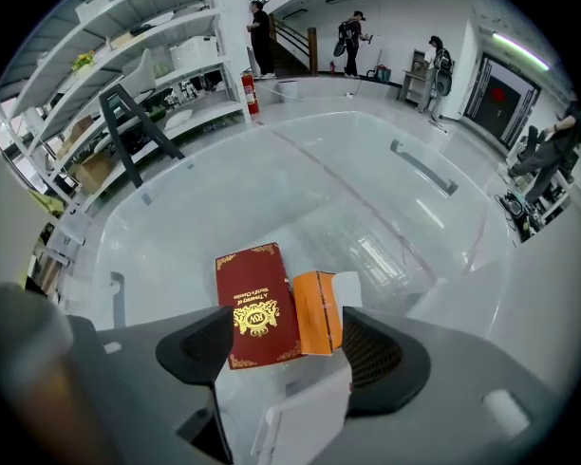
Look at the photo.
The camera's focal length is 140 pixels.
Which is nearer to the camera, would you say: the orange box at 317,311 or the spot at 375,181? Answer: The orange box at 317,311
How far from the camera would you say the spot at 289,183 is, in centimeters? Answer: 35.9 centimeters
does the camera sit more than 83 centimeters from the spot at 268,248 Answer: Nope
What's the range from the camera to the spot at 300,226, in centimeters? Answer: 45.6 centimeters
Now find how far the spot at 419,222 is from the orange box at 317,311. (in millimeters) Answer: 352 millimeters
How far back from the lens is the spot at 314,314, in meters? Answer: 0.235 meters
